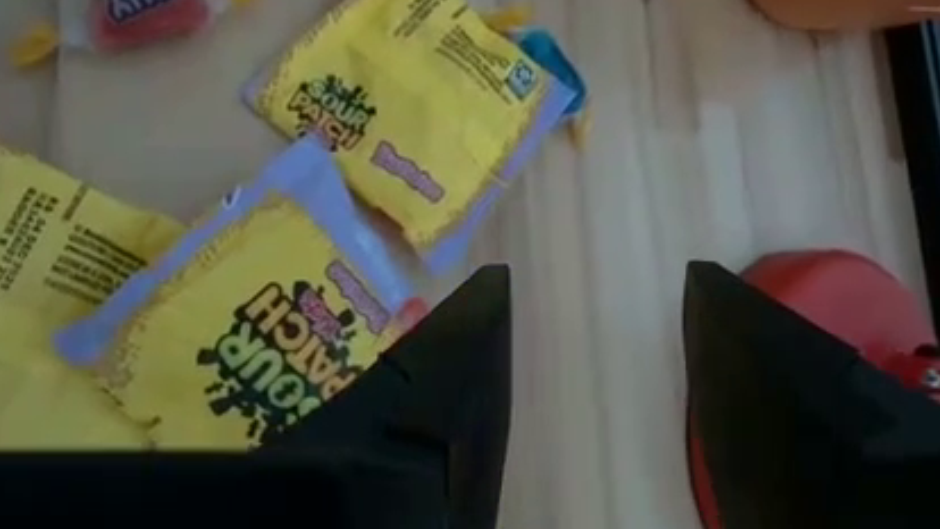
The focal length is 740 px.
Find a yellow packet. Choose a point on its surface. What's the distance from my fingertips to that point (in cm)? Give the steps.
Where the fingertips would meet: pixel (582, 290), depth ~ 10.9 cm
Yellow packet: pixel (430, 103), depth ~ 22.8 cm
Ahead = object depth - fingertip depth = 22.8 - 10.9 = 11.9 cm
Right of the fingertips ~ -3.5 cm
Down from the fingertips ~ -3.8 cm
Distance = sqrt(ahead**2 + right**2 + down**2) = sqrt(11.9**2 + (-3.5)**2 + (-3.8)**2) = 13.0 cm
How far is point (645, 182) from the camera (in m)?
0.29
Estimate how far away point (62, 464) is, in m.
0.04
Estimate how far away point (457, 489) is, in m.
0.07
